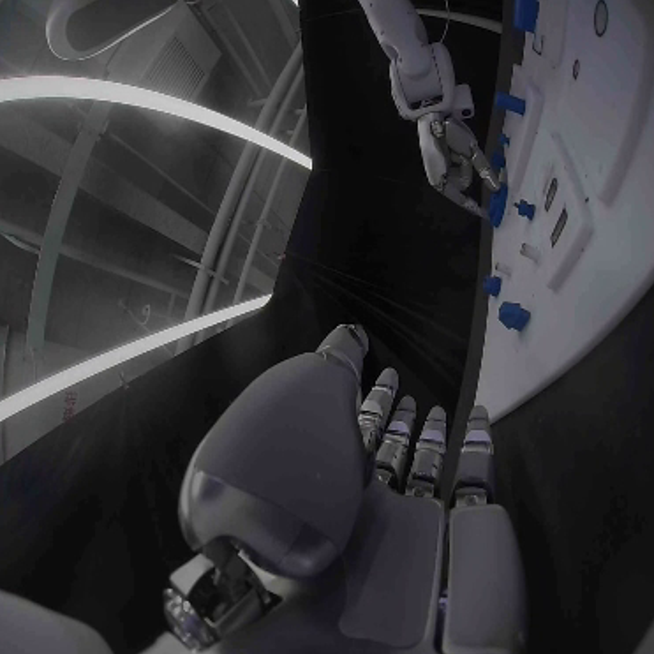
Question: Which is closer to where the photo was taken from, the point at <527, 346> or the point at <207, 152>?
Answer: point at <527, 346>

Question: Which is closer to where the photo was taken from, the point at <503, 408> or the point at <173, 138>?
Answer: point at <503, 408>

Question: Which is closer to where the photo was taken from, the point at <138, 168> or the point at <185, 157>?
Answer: point at <138, 168>

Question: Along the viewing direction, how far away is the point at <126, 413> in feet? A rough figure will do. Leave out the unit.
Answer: 2

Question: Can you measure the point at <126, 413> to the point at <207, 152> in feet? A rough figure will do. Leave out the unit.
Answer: 8

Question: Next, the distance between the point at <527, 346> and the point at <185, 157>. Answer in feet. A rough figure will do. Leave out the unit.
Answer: 9

